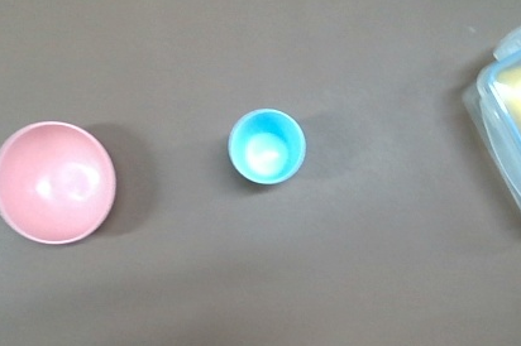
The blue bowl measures 8 cm across.
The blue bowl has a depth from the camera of 57 cm.
